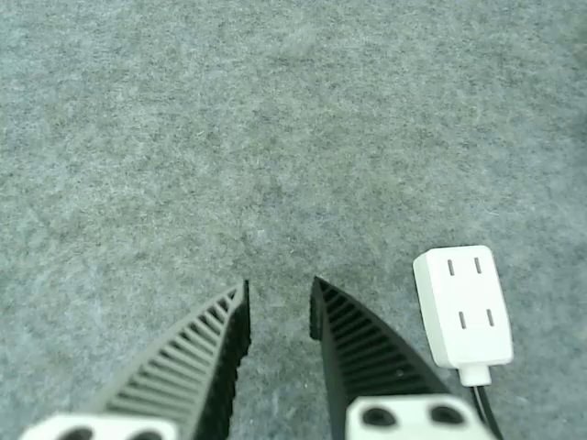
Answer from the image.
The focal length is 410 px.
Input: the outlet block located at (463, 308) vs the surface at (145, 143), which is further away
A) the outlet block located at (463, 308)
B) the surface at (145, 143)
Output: B
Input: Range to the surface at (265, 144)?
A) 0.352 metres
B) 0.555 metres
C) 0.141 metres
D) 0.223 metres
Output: D
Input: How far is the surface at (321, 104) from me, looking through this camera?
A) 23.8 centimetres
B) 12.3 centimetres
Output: A
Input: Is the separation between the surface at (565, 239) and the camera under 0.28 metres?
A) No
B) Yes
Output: B
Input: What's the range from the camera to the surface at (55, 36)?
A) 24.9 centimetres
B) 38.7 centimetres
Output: A
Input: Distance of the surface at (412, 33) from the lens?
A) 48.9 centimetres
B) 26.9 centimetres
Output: B
